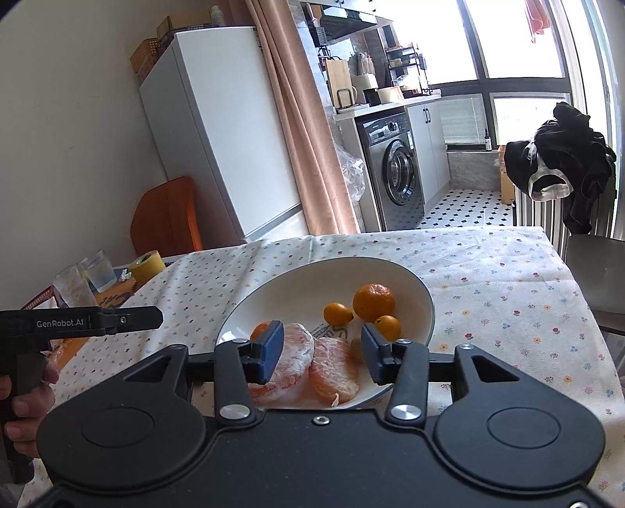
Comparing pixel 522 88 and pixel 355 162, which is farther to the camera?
pixel 522 88

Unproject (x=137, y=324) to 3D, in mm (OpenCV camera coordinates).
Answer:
(-135, 49, 180)

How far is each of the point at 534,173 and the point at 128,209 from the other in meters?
1.73

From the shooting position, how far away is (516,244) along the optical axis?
0.32m

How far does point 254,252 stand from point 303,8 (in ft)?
4.95

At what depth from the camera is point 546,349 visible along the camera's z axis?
18.2 cm

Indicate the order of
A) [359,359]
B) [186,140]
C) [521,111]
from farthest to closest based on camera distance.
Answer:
1. [521,111]
2. [186,140]
3. [359,359]

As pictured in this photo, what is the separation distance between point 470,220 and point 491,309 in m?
1.94

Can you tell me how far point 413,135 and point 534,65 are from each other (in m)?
1.32

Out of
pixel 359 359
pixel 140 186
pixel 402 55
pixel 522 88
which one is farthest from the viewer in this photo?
pixel 402 55

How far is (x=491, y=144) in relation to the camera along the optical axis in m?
2.12

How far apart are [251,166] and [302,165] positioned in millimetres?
243

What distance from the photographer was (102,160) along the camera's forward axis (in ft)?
3.38

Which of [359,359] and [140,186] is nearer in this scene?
[359,359]

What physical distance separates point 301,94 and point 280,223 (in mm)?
569

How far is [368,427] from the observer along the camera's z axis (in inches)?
2.05

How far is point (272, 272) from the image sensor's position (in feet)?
1.46

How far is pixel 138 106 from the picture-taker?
1100 mm

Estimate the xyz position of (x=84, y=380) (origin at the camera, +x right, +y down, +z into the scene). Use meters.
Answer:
(-0.352, 0.182, 0.298)

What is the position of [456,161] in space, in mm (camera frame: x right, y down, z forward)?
(1255, -888, 2385)

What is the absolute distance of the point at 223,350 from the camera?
8.6cm

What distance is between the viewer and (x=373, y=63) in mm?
2259

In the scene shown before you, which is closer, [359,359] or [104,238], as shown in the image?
[359,359]
